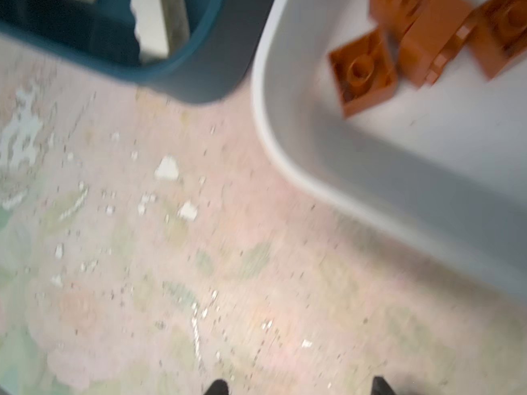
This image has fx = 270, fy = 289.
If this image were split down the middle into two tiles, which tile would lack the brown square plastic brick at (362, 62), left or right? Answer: left
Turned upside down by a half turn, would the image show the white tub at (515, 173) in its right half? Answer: no
